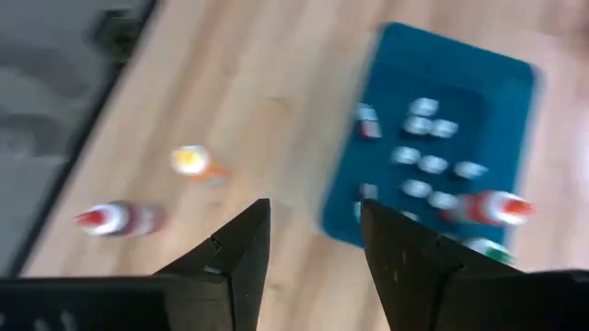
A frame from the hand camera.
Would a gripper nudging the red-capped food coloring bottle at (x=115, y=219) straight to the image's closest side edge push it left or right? Left
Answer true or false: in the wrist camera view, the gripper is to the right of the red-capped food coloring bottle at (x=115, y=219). True
